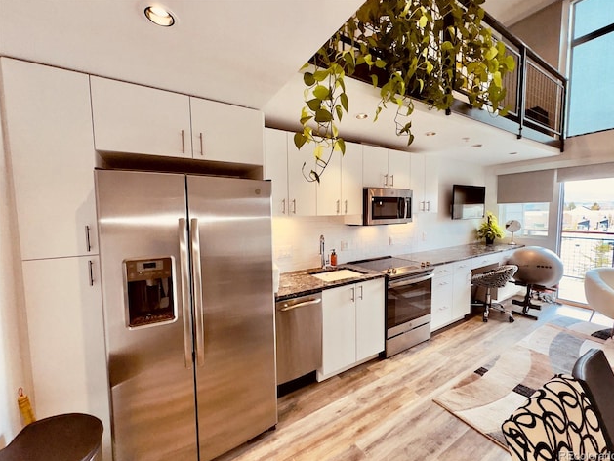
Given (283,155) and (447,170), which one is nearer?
(283,155)

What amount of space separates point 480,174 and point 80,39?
18.3 feet

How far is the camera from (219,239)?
5.16 feet

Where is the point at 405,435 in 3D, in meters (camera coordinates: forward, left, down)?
(1.86, -0.72, 1.50)

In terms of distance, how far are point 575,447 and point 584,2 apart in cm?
659

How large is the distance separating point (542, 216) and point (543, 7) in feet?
11.9

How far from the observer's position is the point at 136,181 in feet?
4.40

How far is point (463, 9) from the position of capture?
2.04 metres

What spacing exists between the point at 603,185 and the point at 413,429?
4.81 metres

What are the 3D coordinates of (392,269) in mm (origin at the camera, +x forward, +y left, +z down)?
(2856, -969, 435)

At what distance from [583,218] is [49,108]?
6.54 m

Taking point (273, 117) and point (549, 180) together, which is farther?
point (549, 180)

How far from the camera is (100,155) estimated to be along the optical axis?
149cm

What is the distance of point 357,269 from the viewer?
2866 mm

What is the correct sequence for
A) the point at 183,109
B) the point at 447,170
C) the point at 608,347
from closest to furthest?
the point at 183,109, the point at 608,347, the point at 447,170

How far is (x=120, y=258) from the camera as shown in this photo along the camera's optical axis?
1336 millimetres

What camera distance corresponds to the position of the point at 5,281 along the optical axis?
1192 mm

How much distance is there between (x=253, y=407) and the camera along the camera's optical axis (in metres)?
1.77

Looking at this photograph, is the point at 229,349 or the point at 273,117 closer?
the point at 229,349

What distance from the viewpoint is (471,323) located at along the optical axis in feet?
11.9

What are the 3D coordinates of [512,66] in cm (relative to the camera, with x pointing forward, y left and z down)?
(201, -165, -131)

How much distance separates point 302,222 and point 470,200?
10.9 feet

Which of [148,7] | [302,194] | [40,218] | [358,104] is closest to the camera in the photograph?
[148,7]
